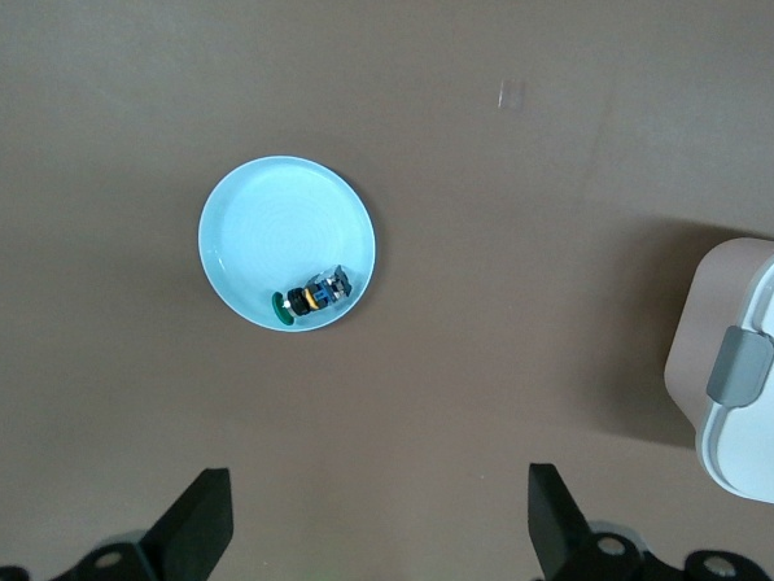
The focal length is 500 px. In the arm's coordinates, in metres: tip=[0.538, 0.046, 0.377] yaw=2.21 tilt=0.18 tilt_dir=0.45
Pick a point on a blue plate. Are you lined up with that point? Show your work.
Blue plate: at (283, 221)
Spot straight below the gripper: (416, 249)
Error right in the image ≈ -0.141 m
Error up in the image ≈ 0.034 m
Image right, in the arm's axes = (cos(yaw), sin(yaw)) = (cos(2.21), sin(2.21)) = (-0.597, 0.803)
Image up, in the arm's axes = (-sin(yaw), cos(yaw)) = (-0.803, -0.597)
Move = error right × image right + error up × image up = -0.141 × (-0.597, 0.803) + 0.034 × (-0.803, -0.597) = (0.057, -0.134) m
Target = tip + move = (0.538, 0.046) + (0.057, -0.134) = (0.595, -0.088) m
Length of the move = √(0.057² + (-0.134)²) = 0.146 m
Lined up (within 0.02 m)? 0.146 ≥ 0.02, so no
